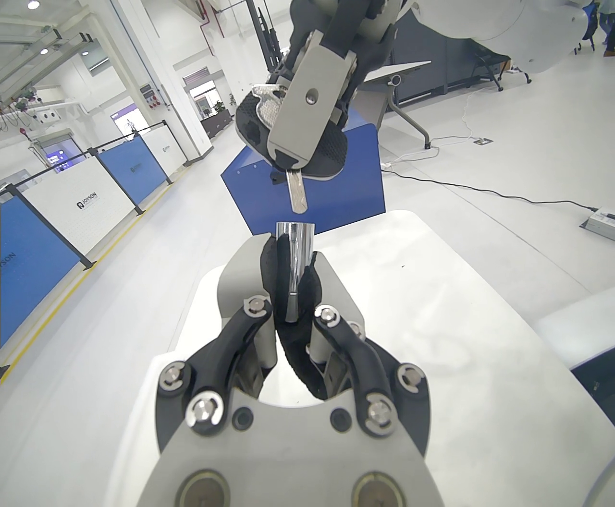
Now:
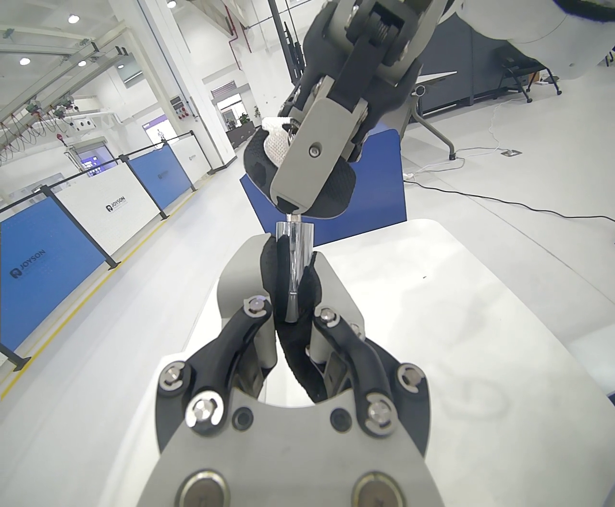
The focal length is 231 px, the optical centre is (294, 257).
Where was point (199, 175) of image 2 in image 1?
[175, 168]
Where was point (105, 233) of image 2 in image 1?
[78, 232]
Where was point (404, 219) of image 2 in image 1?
[383, 210]
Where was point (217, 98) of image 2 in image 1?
[189, 85]
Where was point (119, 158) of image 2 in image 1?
[88, 152]
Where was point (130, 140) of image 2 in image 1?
[98, 132]
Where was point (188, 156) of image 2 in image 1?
[161, 147]
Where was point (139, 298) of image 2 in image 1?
[119, 298]
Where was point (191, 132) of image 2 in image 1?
[163, 122]
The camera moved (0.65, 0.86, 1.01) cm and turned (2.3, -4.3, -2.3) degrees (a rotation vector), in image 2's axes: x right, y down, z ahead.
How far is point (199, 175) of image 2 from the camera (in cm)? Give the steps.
In image 1: (175, 168)
Lens distortion: small
With the camera's turn undone = (175, 168) rotated by (-2.3, 4.3, 2.3) degrees = (201, 177)
Disparity in x = 201 - 199 = 2 px, too small to triangulate
Estimated depth: about 563.7 cm
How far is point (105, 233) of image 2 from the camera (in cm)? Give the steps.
In image 1: (78, 232)
Lens distortion: too large to triangulate
Estimated depth: about 306.9 cm
